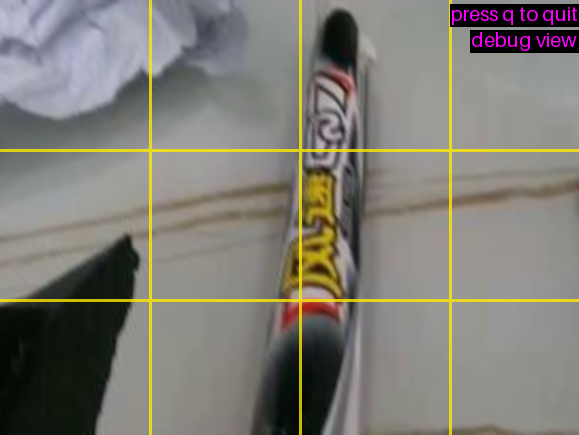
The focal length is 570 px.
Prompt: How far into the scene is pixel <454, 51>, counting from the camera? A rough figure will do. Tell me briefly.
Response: 298 millimetres from the camera.

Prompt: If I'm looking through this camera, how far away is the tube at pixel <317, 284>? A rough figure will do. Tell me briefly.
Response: Somewhere near 181 millimetres.

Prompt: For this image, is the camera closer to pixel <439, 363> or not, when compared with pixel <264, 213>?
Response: yes

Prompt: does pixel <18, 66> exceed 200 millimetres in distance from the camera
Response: yes

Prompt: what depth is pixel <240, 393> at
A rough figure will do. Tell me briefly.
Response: Estimated at 196 millimetres.

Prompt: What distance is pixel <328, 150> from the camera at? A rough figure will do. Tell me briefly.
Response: Looks like 215 millimetres.

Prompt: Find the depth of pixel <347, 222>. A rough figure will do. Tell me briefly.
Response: Depth: 199 millimetres.

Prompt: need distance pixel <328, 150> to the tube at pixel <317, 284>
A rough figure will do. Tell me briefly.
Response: Somewhere around 48 millimetres.

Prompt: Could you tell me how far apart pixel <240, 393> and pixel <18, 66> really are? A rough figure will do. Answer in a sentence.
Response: It comes to 170 millimetres.

